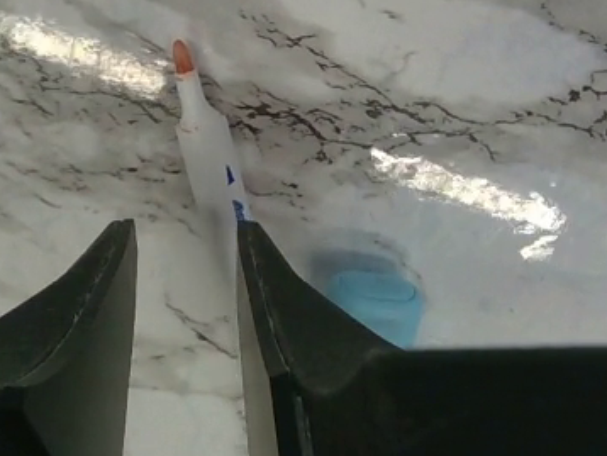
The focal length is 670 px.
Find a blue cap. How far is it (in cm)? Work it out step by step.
Pixel: (384, 302)
Edge pixels: (342, 273), (418, 324)
Apparent span = sqrt((418 - 342)^2 + (324 - 273)^2) = 92 px
Real span: about 2.1 cm
Distance from the camera = focal length * real span / apparent span = 670 * 2.1 / 92 = 15.3 cm
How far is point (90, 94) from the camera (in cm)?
16.6
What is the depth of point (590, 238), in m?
0.163
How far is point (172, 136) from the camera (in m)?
0.168
